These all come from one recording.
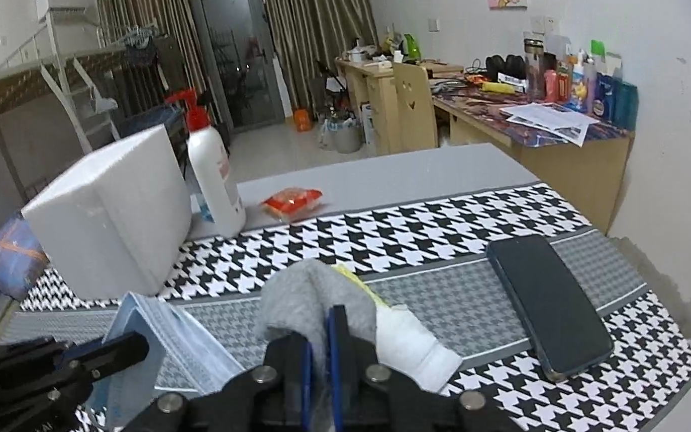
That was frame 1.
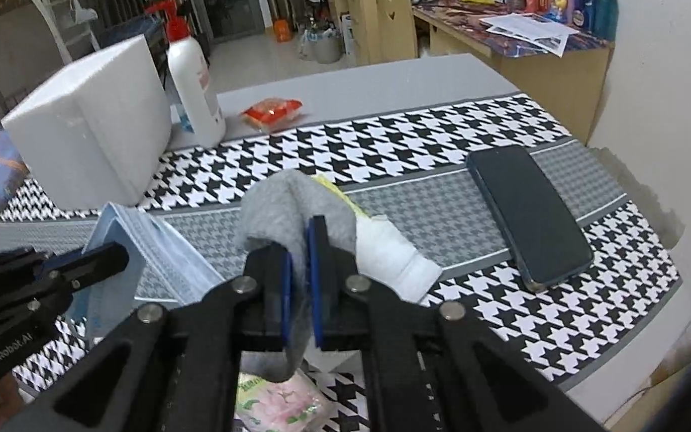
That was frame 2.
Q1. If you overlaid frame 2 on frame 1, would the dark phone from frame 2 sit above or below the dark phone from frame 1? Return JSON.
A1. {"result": "above"}

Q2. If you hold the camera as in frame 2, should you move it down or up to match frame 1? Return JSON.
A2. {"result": "up"}

